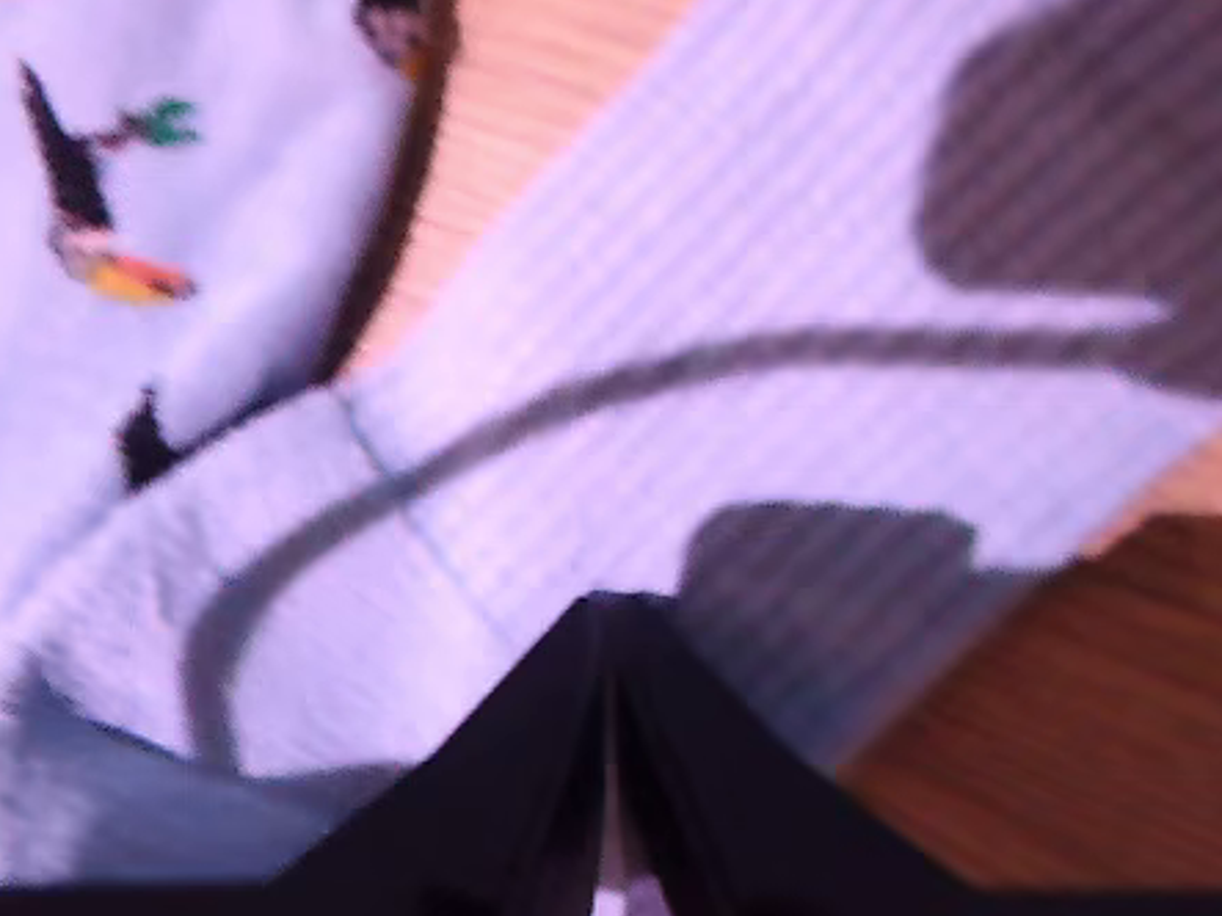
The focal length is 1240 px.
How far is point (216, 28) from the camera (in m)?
0.138
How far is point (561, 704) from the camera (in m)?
0.104
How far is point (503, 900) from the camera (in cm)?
7.6
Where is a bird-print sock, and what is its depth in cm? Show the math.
Position in the image: (986, 188)
Opposite edges: (470, 265), (901, 707)
Apparent size = √((901 − 470)² + (707 − 265)²) = 617 px
Real size ≈ 6.4 cm
Distance = focal length × real size ÷ apparent size = 1240 × 6.4 ÷ 617 = 12.9 cm
